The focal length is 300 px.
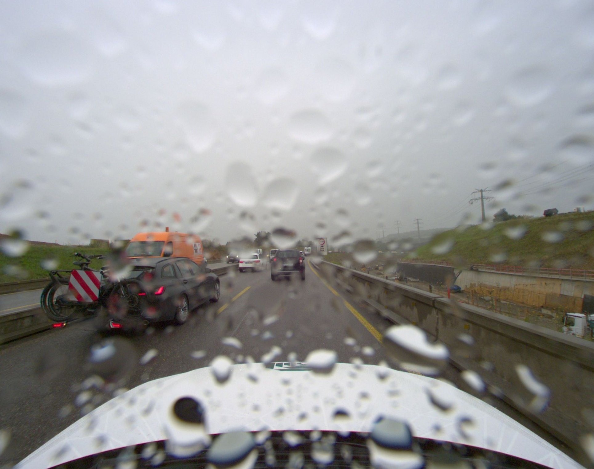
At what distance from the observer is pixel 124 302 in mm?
4650

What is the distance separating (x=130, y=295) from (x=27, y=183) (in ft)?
6.99

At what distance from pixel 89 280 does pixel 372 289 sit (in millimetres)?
6196

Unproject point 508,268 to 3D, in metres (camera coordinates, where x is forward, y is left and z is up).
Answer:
(55.01, -37.92, -6.14)

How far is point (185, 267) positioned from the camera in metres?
7.00

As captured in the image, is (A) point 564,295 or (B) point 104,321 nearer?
(B) point 104,321

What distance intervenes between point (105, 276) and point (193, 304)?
2.68 meters

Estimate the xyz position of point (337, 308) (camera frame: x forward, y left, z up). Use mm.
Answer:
(33380, -4409, -8213)

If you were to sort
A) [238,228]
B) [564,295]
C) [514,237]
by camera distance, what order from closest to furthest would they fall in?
[238,228] → [564,295] → [514,237]

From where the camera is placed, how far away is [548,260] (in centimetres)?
5244

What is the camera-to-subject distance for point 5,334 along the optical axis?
3924 millimetres

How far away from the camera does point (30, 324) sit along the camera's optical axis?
13.3 feet

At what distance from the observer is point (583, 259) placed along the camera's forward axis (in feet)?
150

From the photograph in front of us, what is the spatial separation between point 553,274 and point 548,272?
231 inches

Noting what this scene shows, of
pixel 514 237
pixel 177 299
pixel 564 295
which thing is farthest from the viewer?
pixel 514 237

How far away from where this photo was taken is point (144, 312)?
16.0ft

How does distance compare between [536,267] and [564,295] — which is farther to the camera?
[536,267]

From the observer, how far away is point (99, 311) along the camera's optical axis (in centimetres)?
451

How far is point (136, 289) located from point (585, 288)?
174ft

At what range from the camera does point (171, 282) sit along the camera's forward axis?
578 cm

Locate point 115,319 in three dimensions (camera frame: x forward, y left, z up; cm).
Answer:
(456, 289, -133)

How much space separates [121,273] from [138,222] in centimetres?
87

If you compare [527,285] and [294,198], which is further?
[527,285]
